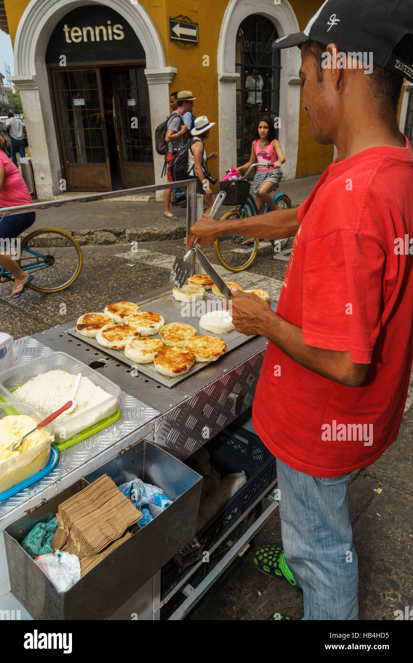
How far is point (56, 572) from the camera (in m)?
1.25
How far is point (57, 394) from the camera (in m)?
1.69
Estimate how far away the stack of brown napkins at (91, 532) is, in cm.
132.3
